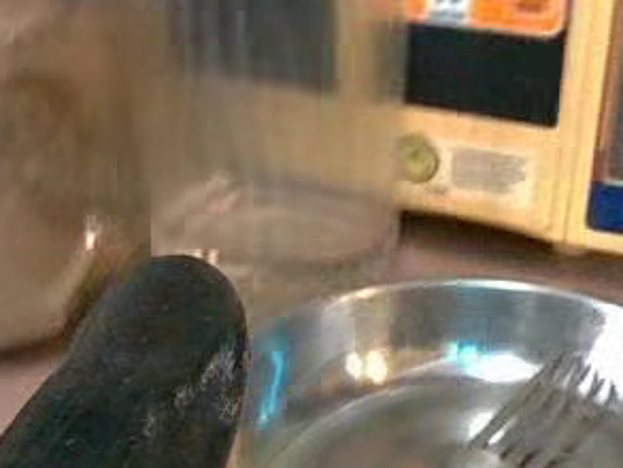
Operator: I need to know if the point at [477, 345] is closer than 5 inches to the camera. Reply YES or NO.
Robot: NO
Operator: I need to know if the point at [130, 128] is closer than 30 inches to the camera. Reply YES or NO.
Robot: YES
Operator: I need to know if the point at [524, 315] is closer than 6 inches to the camera. Reply YES or NO.
Robot: NO
